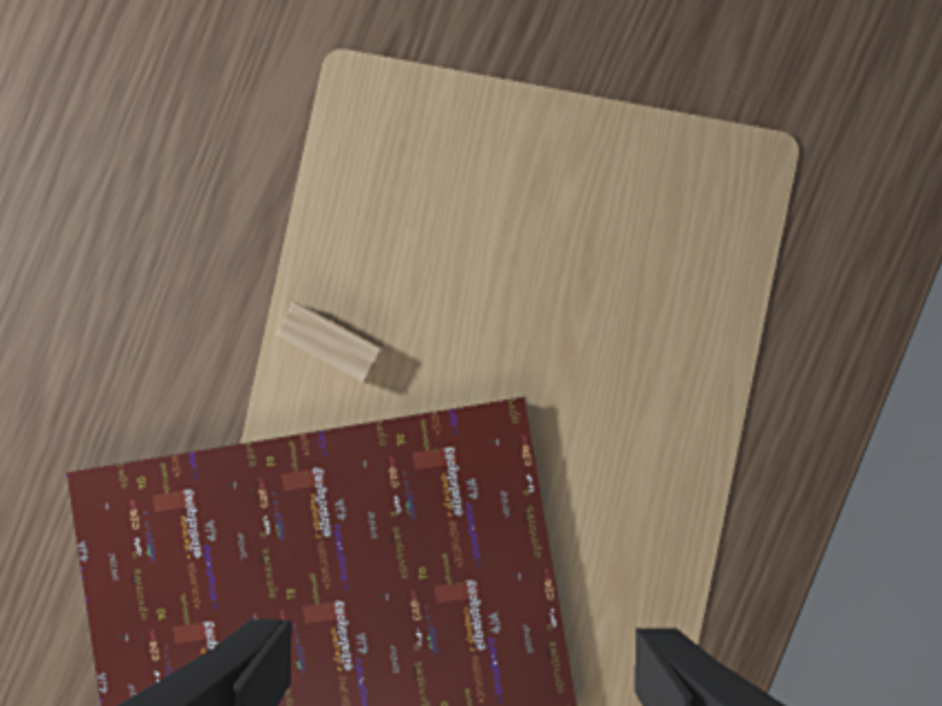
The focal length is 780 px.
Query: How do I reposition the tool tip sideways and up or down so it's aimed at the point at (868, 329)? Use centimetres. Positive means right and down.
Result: 18.7, -7.4
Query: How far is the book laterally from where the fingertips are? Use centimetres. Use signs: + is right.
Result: -5.0
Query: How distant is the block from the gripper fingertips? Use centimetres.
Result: 23.4
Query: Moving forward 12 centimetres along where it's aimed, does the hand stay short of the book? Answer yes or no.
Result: yes
